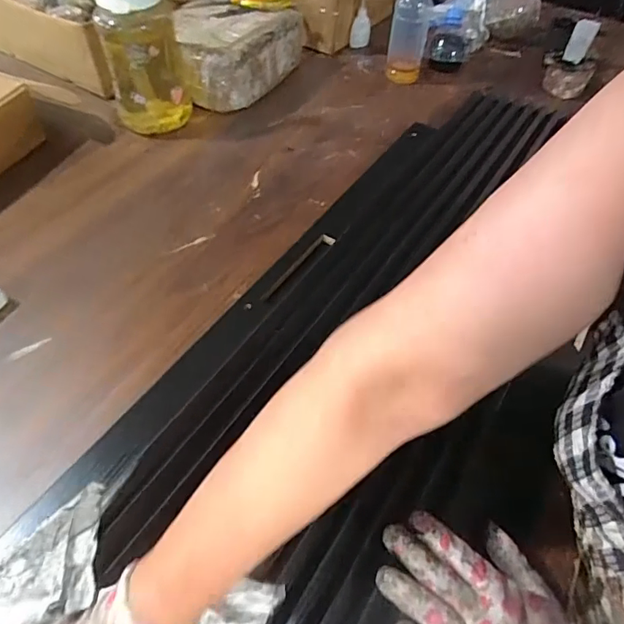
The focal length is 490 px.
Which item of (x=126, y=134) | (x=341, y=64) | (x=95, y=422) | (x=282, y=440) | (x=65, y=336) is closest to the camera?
(x=282, y=440)

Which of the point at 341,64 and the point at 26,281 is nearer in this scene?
the point at 26,281

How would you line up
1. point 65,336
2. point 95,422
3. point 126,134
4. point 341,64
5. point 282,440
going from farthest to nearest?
point 341,64
point 126,134
point 65,336
point 95,422
point 282,440

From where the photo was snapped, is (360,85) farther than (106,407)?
Yes

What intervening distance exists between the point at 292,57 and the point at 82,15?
36.9cm

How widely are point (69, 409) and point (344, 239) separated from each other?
1.129ft

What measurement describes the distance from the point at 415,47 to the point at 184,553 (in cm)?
83.3

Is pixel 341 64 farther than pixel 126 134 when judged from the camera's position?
Yes

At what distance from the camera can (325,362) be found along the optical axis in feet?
1.026

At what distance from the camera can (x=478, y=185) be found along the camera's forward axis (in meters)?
0.621

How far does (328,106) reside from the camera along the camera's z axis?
793 mm

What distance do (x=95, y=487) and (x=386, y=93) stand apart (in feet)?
2.398

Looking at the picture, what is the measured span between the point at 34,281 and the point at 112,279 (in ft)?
0.288

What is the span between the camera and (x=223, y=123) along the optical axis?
0.784 metres

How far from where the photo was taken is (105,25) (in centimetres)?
64.2

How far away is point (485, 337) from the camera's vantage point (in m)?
0.258

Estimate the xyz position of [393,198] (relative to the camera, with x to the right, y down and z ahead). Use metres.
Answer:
(0.104, -0.144, 0.614)

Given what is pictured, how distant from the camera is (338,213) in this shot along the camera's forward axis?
60.7cm

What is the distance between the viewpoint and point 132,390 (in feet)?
1.635

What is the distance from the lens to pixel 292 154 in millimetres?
737

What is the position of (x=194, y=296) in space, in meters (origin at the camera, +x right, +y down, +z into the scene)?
(-0.140, -0.019, 0.580)

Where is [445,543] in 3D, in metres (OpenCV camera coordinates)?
(0.097, 0.167, 0.363)

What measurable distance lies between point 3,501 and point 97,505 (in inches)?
4.65
